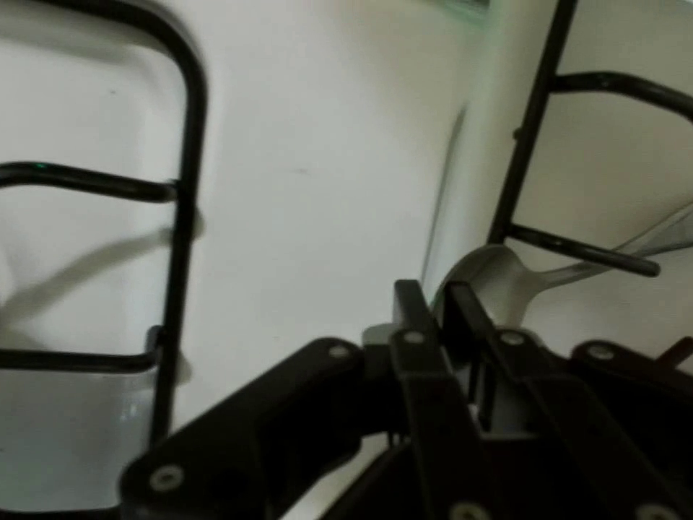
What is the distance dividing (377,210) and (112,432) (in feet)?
0.473

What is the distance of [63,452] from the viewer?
0.215m

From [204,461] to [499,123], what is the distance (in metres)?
0.174

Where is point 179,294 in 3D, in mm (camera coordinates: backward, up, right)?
(-199, -13, -63)

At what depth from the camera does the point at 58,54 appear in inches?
7.09

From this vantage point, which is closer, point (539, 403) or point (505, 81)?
point (539, 403)

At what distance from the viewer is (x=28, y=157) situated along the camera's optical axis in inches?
7.35

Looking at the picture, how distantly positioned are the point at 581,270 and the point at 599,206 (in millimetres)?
29

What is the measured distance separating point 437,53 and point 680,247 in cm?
15.4

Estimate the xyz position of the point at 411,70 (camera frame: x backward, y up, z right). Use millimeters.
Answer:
(-205, 73, 25)

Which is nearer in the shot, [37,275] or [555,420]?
[555,420]

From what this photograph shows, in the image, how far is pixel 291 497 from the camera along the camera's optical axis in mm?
104

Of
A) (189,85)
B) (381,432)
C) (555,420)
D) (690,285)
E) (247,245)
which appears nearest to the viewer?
(555,420)

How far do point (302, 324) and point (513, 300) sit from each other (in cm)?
8.8

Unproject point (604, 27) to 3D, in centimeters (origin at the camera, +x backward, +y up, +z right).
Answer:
(-21.0, 9.1, 10.0)

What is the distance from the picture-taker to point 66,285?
20.0 cm

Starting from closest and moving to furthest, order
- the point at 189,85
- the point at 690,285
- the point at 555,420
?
the point at 555,420
the point at 189,85
the point at 690,285

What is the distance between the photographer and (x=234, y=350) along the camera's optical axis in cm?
21.1

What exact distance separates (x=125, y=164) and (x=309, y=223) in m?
0.072

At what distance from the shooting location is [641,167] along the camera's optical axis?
238 mm

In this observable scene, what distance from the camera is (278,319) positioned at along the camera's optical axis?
8.43 inches

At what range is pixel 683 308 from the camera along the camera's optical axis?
0.278 metres
